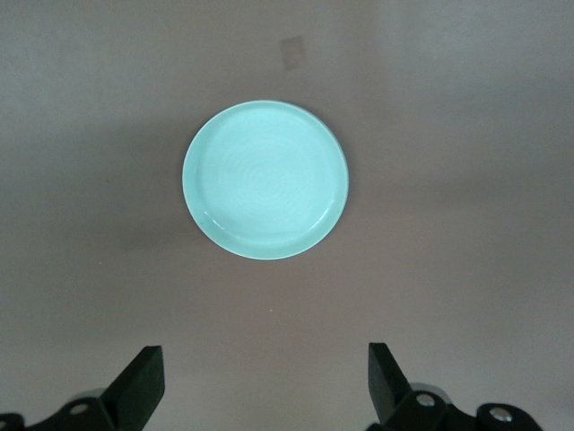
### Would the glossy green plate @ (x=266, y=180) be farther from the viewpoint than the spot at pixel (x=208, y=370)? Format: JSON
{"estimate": false}

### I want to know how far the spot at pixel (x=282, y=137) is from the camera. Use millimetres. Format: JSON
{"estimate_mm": 383}

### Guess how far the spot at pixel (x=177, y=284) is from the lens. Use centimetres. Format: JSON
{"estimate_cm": 45.3}

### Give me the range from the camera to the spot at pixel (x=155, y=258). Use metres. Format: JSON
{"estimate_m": 0.438}

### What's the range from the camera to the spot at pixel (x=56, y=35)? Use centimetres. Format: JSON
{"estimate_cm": 34.3}

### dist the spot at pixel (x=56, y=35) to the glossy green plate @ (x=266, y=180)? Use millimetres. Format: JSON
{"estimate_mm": 254}

